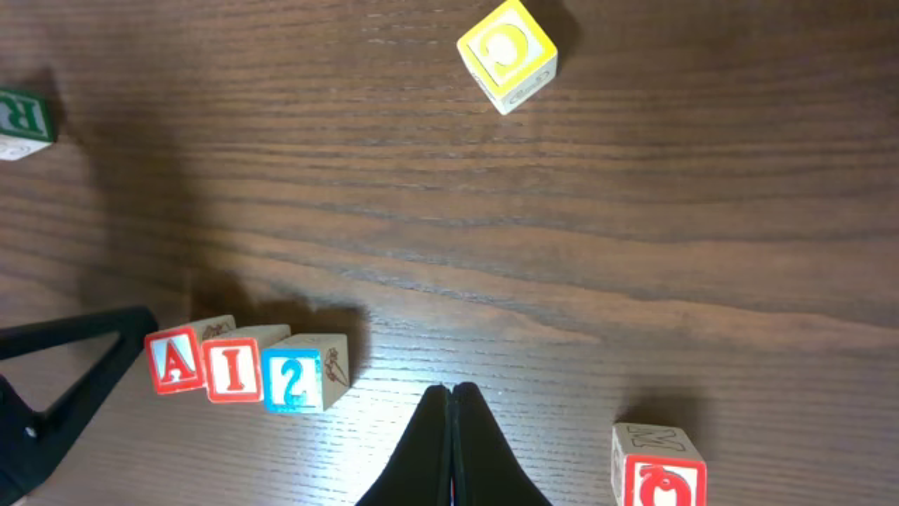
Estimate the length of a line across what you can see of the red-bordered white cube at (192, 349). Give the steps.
Real span ~ 3.1 cm
Edge pixels: (187, 323), (201, 386)
Apparent span = sqrt((201 - 187)**2 + (386 - 323)**2) = 65 px
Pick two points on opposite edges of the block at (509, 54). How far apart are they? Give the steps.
Real span ~ 3.1 cm
Edge pixels: (477, 80), (541, 30)
Apparent span = sqrt((541 - 477)**2 + (80 - 30)**2) = 81 px
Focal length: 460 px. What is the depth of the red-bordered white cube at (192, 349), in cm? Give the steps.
Distance from the camera = focal length * real span / apparent span = 460 * 3.1 / 65 = 21.9 cm
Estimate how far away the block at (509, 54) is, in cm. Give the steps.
Distance from the camera = focal length * real span / apparent span = 460 * 3.1 / 81 = 17.6 cm
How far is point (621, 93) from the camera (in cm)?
20.0
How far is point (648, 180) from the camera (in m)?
0.20
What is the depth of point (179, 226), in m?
0.25
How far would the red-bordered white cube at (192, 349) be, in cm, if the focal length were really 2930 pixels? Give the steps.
Distance from the camera = focal length * real span / apparent span = 2930 * 3.1 / 65 = 139.7 cm
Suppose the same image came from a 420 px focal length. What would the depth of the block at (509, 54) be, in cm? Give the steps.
Distance from the camera = focal length * real span / apparent span = 420 * 3.1 / 81 = 16.1 cm
